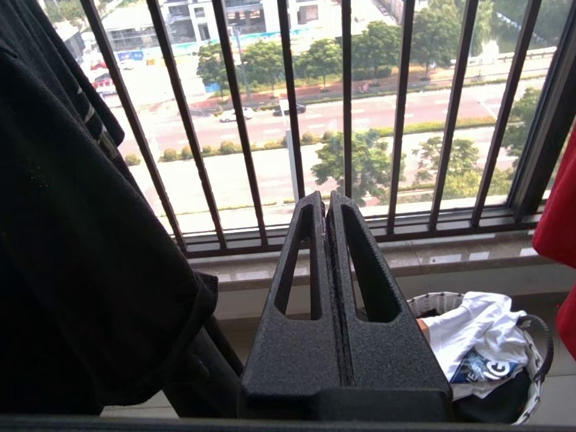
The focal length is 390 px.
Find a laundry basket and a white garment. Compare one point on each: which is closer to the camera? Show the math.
Laundry basket: at (443, 302), depth ~ 101.5 cm
White garment: at (477, 342), depth ~ 90.7 cm
Comparison: 90.7 < 101.5
Answer: white garment
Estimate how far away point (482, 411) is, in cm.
80.2
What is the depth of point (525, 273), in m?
1.211
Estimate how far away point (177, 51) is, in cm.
89.0
